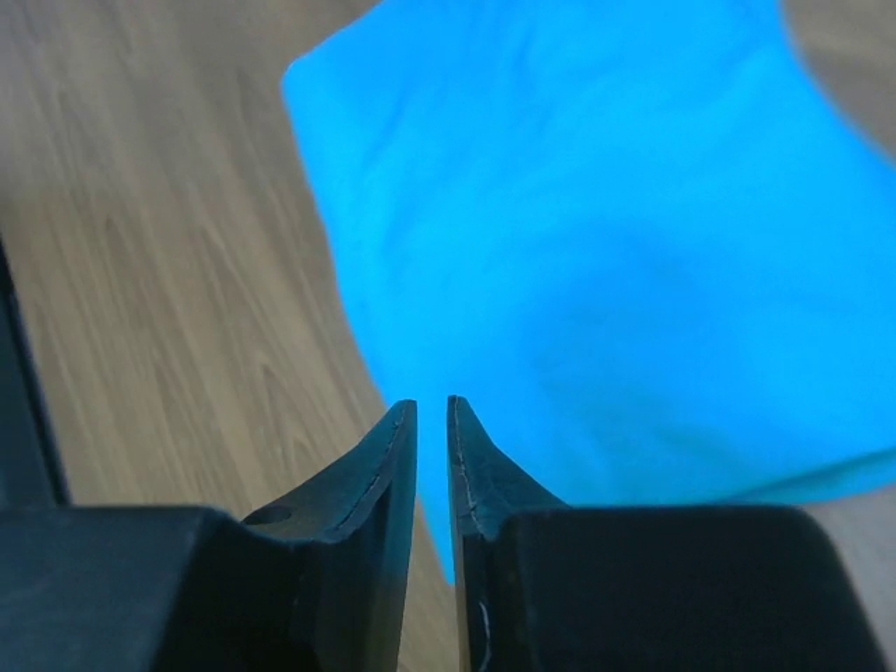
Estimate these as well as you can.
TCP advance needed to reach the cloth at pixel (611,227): 10 centimetres
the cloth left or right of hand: right
